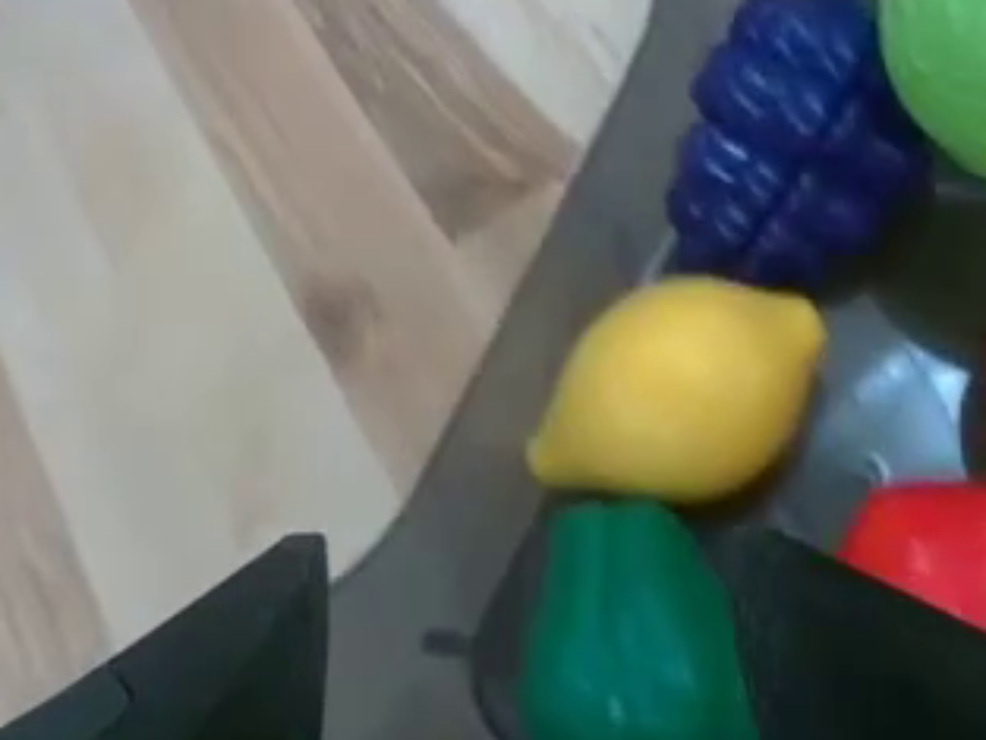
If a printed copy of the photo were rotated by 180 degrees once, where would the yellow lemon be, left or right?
left
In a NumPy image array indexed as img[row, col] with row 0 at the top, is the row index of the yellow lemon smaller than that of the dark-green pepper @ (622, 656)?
yes
